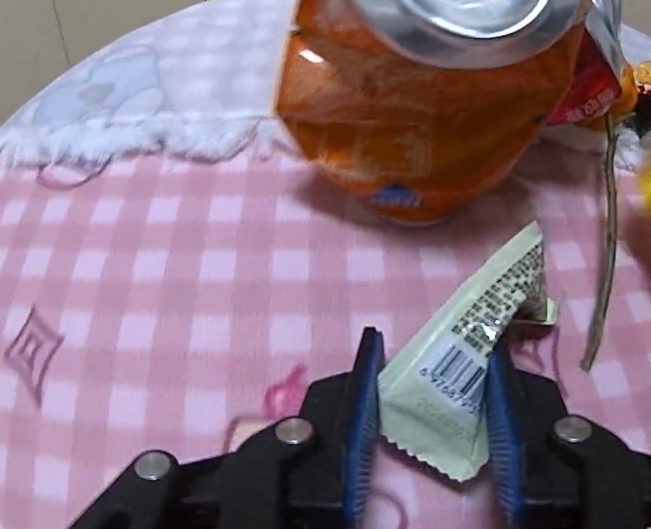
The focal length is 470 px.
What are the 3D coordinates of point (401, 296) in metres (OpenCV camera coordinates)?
(0.023, 0.010, 0.144)

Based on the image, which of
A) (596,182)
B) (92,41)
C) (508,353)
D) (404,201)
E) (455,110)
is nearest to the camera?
(508,353)

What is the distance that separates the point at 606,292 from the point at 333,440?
11.2cm

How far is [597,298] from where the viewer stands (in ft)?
0.462

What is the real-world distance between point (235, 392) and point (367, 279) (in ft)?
0.177

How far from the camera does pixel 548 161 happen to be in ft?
0.588

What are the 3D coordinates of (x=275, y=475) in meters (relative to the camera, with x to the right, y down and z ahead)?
(-0.010, 0.035, 0.072)

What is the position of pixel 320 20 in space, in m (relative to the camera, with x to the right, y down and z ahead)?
(-0.004, -0.068, 0.120)

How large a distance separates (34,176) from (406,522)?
191 millimetres

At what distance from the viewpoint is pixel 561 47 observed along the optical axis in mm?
108

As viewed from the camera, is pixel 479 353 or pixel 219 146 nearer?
pixel 479 353

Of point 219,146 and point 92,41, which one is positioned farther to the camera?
point 92,41

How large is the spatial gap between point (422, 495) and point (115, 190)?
14.9 centimetres

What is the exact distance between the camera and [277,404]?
0.125 m

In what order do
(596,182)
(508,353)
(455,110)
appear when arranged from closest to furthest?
(508,353) < (455,110) < (596,182)

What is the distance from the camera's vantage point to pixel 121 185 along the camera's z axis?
171 millimetres

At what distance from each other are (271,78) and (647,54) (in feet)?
0.844

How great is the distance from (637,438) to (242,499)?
11.5 centimetres

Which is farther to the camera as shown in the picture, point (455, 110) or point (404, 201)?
point (404, 201)

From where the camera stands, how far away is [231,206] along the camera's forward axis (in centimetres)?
16.5

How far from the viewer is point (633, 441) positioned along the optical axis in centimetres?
11.1

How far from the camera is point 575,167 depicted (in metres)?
0.177

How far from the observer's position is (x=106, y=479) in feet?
0.362
